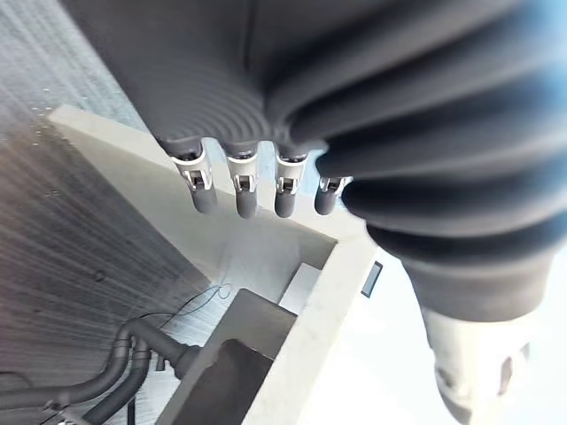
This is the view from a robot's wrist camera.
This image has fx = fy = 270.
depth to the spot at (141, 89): 3 inches
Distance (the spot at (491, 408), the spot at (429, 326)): 5 inches
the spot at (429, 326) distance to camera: 5 inches
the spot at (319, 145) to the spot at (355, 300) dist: 7 inches
